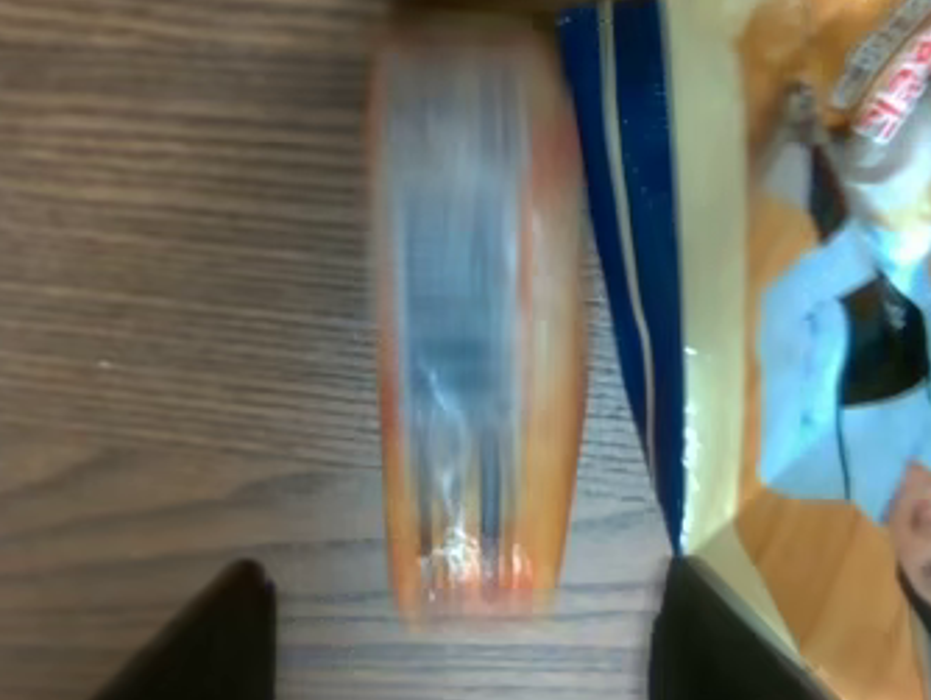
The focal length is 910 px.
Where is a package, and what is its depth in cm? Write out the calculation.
Position in the image: (478, 204)
Edge pixels: (379, 319), (583, 313)
Span in pixels = √((583 − 379)² + (319 − 313)²) = 204 px
Real span ≈ 2.6 cm
Depth = focal length × real span ÷ span in pixels = 910 × 2.6 ÷ 204 = 11.6 cm
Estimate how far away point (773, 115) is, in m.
0.110
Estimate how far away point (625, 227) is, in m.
0.112
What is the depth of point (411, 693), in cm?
22.9
